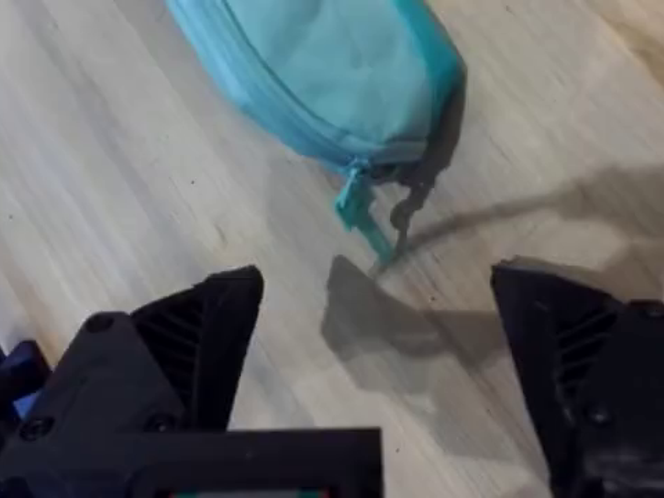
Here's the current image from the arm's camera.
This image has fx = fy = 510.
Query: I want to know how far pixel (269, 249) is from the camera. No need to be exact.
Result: About 0.28 m.
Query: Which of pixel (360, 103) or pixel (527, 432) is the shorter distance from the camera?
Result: Pixel (360, 103).
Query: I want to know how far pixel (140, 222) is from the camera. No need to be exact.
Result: About 0.33 m.
